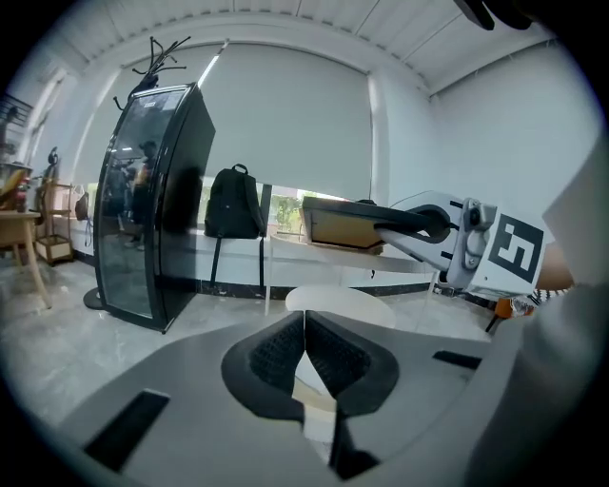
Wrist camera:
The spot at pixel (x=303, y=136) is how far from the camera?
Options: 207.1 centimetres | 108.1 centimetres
108.1 centimetres
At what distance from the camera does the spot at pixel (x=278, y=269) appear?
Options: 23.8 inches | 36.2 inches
36.2 inches
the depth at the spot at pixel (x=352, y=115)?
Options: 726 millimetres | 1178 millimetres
1178 millimetres
